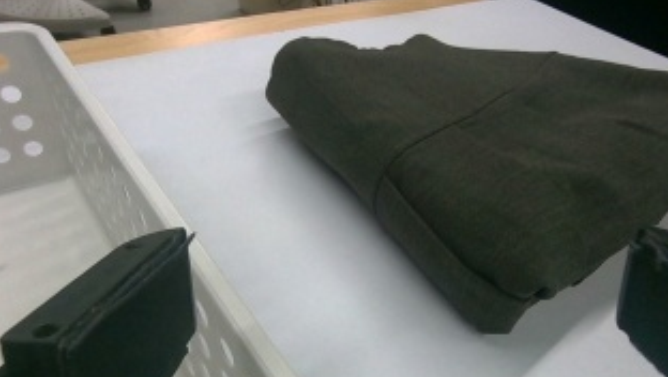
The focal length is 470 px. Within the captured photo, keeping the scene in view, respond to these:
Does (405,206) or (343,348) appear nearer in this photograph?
(343,348)

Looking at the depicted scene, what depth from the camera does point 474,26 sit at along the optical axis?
1.782ft

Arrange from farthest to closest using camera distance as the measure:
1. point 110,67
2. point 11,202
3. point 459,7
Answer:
point 459,7 > point 110,67 > point 11,202

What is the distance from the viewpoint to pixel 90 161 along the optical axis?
8.44 inches

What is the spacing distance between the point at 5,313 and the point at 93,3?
2.156m

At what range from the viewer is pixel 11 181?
0.263 metres

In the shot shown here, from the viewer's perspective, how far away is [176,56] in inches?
16.24

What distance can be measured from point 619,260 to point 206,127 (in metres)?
0.281

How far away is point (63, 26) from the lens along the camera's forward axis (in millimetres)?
1707

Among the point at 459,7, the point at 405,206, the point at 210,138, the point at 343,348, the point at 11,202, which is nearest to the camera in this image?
the point at 343,348

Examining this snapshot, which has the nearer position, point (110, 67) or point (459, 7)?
point (110, 67)

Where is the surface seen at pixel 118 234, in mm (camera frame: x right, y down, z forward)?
(-97, 21, 216)

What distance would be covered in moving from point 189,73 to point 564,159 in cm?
29.3

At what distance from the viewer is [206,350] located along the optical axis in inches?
5.79

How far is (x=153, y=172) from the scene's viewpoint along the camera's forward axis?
292 millimetres

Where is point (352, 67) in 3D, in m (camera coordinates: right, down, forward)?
(0.012, -0.074, 0.290)

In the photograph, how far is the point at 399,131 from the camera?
249 millimetres

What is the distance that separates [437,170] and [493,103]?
87 millimetres

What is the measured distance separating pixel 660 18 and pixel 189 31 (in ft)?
2.780

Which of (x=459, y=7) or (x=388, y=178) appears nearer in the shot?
(x=388, y=178)

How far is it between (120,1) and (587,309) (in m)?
2.293

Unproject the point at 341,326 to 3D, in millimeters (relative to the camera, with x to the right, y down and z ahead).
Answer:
(4, 65, 215)

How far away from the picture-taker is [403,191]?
0.768 ft
